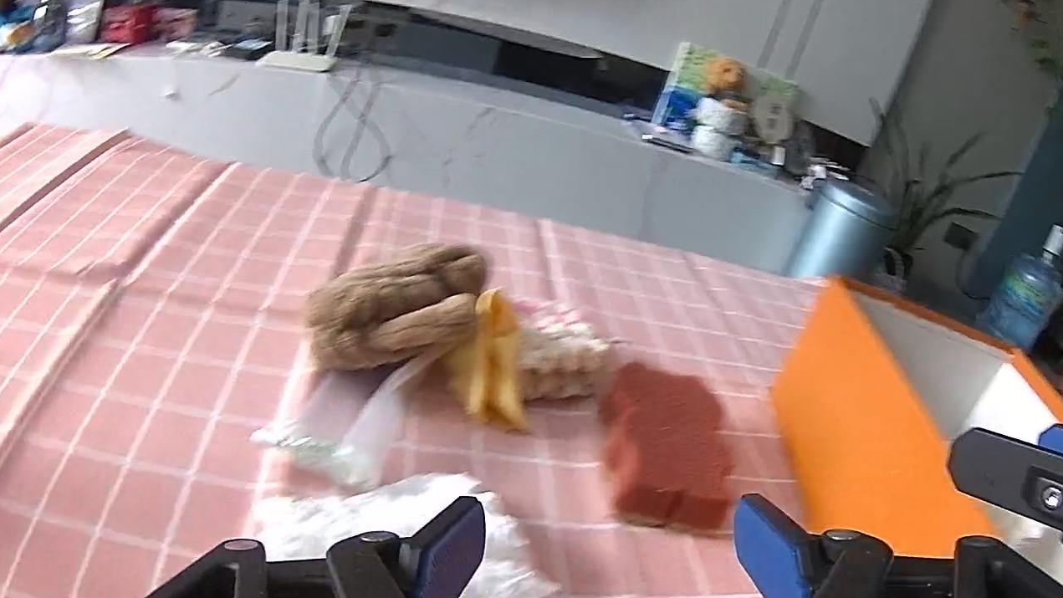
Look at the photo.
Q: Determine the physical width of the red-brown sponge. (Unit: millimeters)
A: 74 mm
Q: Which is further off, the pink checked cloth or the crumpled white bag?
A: The pink checked cloth
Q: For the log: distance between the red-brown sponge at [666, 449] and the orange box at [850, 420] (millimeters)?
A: 120 mm
